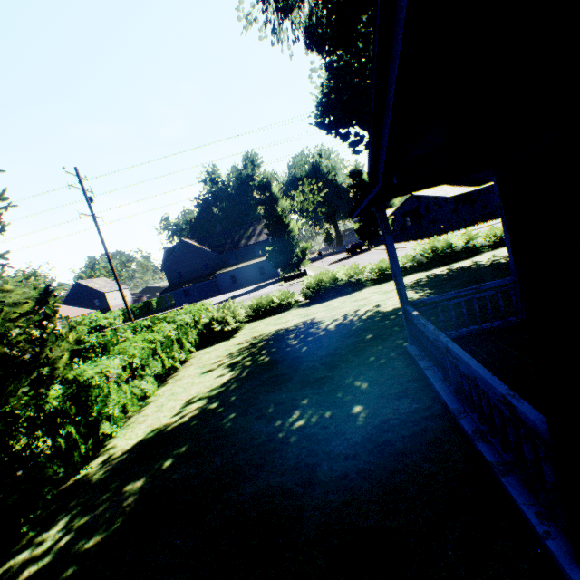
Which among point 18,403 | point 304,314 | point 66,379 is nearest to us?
point 18,403

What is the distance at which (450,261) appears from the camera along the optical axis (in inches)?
672

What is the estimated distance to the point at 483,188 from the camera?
40344 mm

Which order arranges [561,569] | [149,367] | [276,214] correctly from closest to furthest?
[561,569] < [149,367] < [276,214]

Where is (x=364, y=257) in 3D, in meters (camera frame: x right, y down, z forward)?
(9.45, -4.07, 36.66)

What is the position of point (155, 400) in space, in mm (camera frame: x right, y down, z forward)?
(-4133, 3382, 8906)

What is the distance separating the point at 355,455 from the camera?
4254 mm

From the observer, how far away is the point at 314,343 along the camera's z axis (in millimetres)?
9695

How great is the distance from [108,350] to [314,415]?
16.7 metres

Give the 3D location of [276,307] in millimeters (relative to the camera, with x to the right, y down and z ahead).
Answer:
(-779, 1047, 17188)

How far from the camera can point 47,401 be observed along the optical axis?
5.50 m

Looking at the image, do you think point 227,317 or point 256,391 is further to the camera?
point 227,317

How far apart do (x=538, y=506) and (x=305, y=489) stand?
2520 millimetres

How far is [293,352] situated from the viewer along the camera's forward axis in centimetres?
945

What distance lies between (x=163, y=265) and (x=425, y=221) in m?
45.7

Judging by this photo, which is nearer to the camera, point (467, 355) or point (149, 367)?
point (467, 355)

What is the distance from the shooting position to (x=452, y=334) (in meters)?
6.82

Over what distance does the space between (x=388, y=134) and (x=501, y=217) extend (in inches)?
223

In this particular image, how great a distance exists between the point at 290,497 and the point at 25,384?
5.87m

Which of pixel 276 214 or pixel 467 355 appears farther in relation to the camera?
pixel 276 214

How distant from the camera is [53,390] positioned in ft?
20.7

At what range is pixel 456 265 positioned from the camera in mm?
15594

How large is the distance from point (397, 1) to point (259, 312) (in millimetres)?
16306
